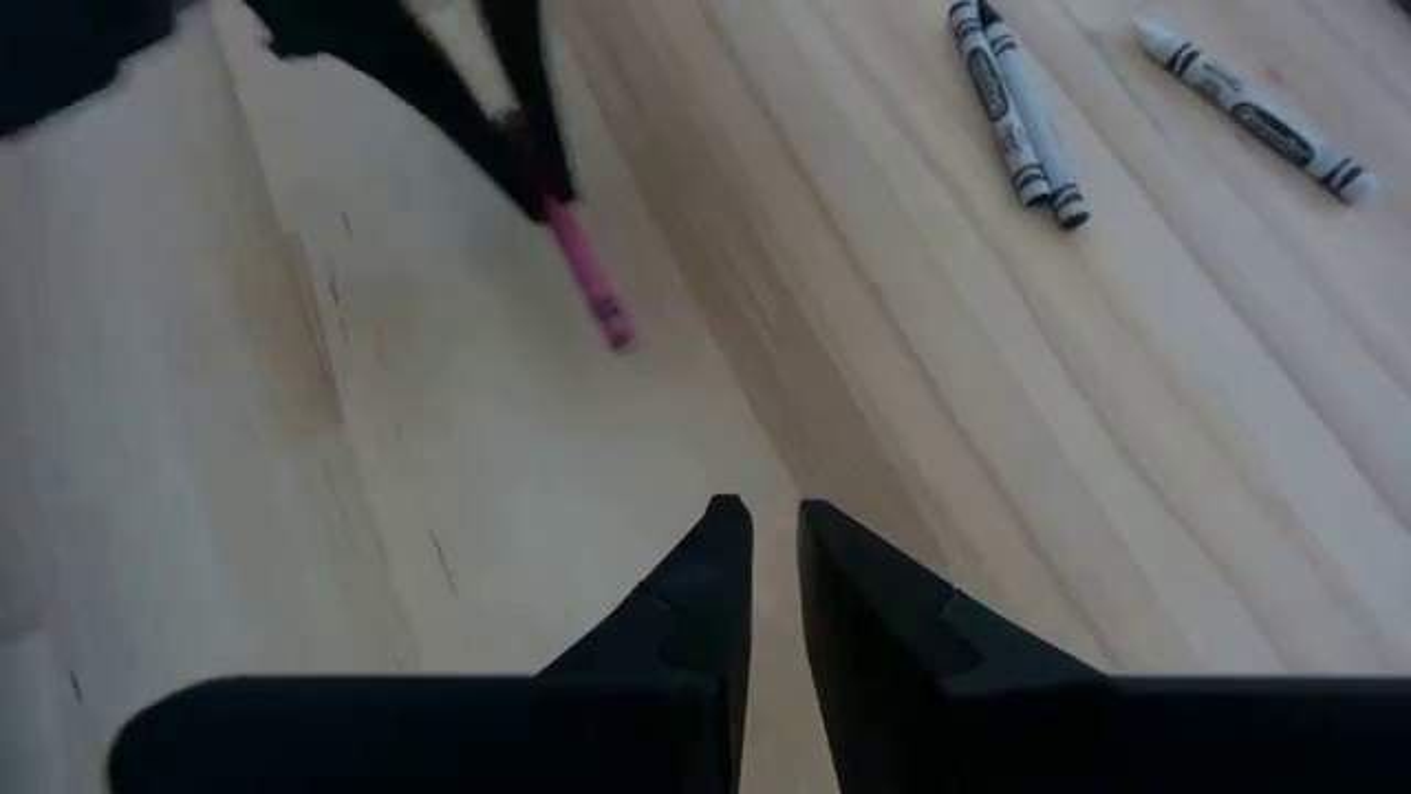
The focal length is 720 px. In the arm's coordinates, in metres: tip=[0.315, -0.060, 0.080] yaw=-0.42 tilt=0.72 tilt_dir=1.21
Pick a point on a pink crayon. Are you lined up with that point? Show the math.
Pink crayon: pixel (609, 316)
Where the gripper would land, going straight down: (770, 587)
Error right in the image ≈ -0.048 m
Error up in the image ≈ 0.080 m
Image right, in the arm's axes = (cos(yaw), sin(yaw)) = (cos(-0.42), sin(-0.42)) = (0.913, -0.408)
Image up, in the arm's axes = (-sin(yaw), cos(yaw)) = (0.408, 0.913)
Move = error right * image right + error up * image up = -0.048 * (0.913, -0.408) + 0.080 * (0.408, 0.913) = (-0.011, 0.093) m
New position = tip + move = (0.315, -0.060) + (-0.011, 0.093) = (0.304, 0.033) m
Distance to move = sqrt((-0.011)^2 + 0.093^2) = 0.094 m
Lined up (within 0.02 m)? 0.094 >= 0.02, so no
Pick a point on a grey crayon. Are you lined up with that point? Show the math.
Grey crayon: pixel (1202, 73)
Where the gripper would land, going straight down: (770, 587)
Error right in the image ≈ 0.145 m
Error up in the image ≈ 0.163 m
Image right, in the arm's axes = (cos(yaw), sin(yaw)) = (cos(-0.42), sin(-0.42)) = (0.913, -0.408)
Image up, in the arm's axes = (-sin(yaw), cos(yaw)) = (0.408, 0.913)
Move = error right * image right + error up * image up = 0.145 * (0.913, -0.408) + 0.163 * (0.408, 0.913) = (0.199, 0.090) m
New position = tip + move = (0.315, -0.060) + (0.199, 0.090) = (0.514, 0.030) m
Distance to move = sqrt(0.199^2 + 0.090^2) = 0.218 m
Lined up (within 0.02 m)? 0.218 >= 0.02, so no
